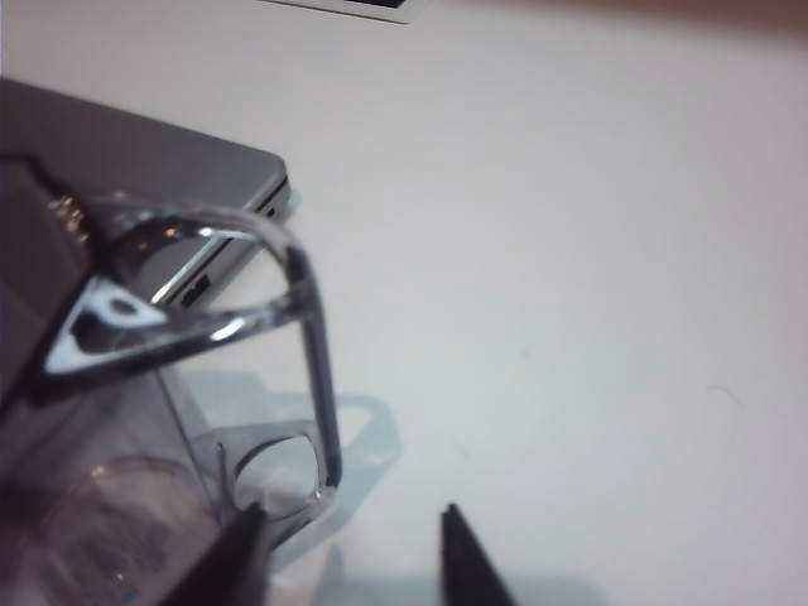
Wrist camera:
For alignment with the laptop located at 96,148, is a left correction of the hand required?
yes
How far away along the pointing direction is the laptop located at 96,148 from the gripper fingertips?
17.0 cm.
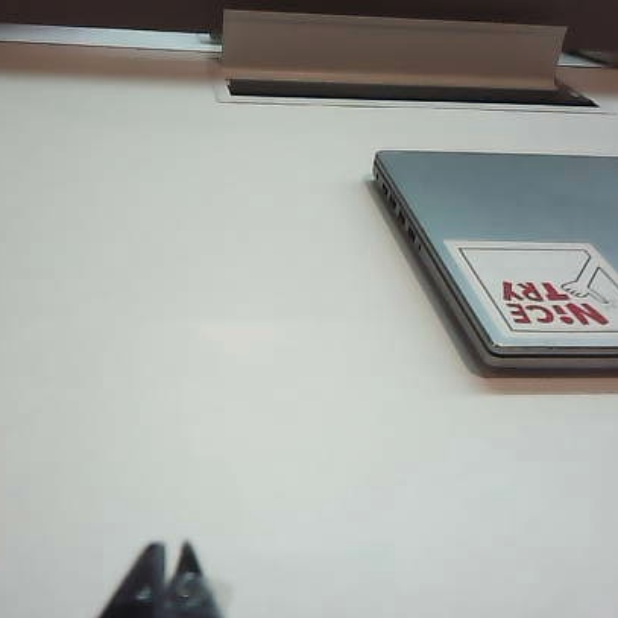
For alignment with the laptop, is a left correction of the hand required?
no
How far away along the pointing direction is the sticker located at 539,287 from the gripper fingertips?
25.8 cm.
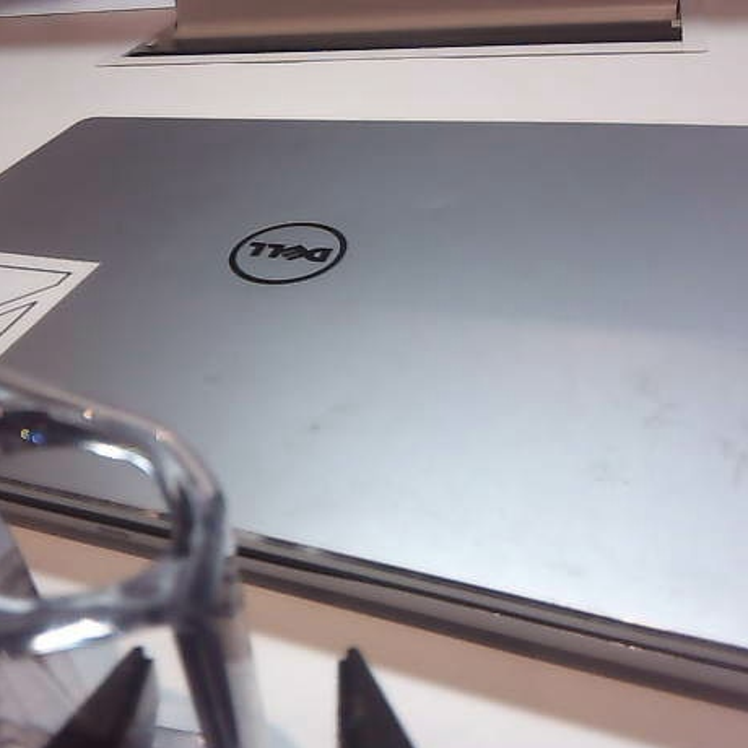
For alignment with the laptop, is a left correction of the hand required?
no
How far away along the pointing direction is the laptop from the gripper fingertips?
10.1 cm.
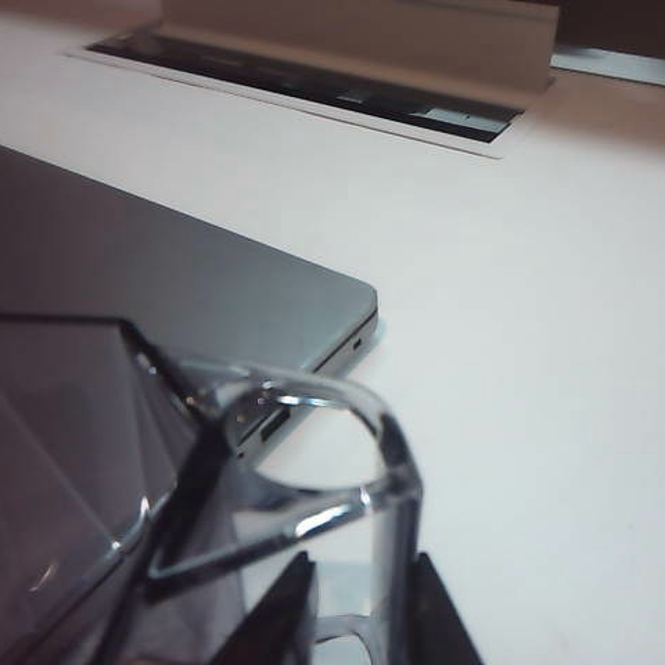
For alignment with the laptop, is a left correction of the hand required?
yes
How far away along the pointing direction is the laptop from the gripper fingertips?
18.2 cm.
